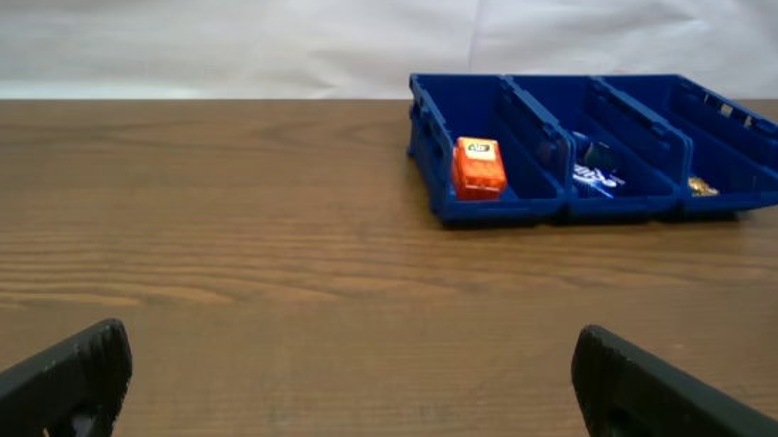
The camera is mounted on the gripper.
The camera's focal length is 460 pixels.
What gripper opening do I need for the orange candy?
About 4.1 cm, judging by the image.
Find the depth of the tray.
Somewhere near 38.2 cm.
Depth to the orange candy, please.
Roughly 38.4 cm.
